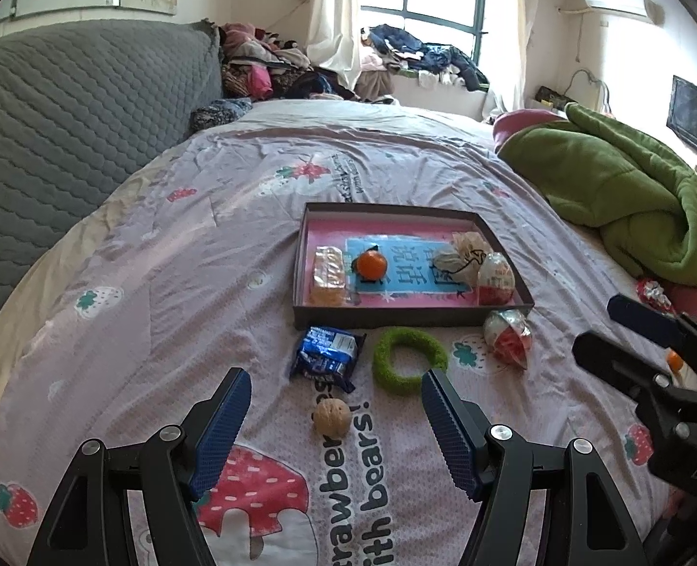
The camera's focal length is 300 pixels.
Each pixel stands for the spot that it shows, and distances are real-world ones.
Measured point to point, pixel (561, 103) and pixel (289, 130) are 117 inches apart.
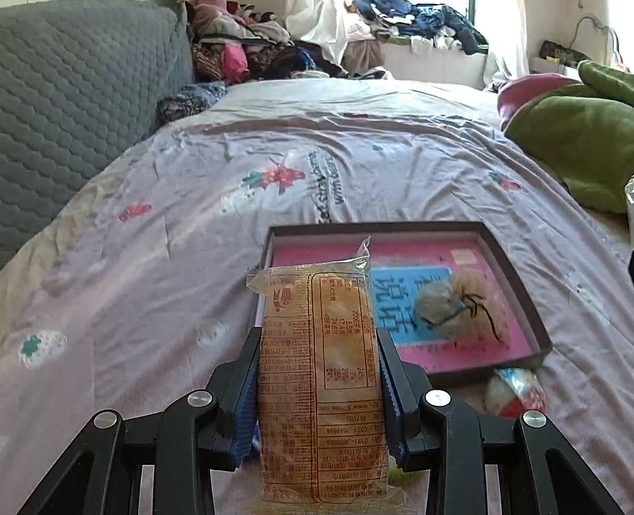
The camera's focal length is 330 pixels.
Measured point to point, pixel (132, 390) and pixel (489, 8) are 143 inches apart.
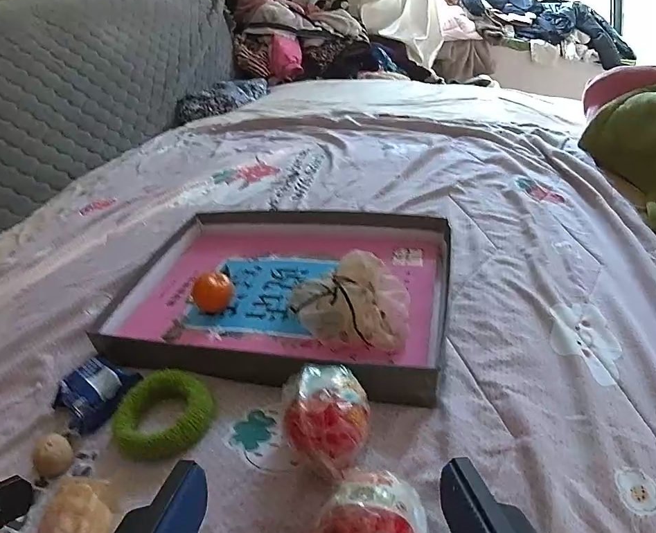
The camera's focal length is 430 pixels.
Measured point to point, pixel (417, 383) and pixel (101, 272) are 16 inches apart.
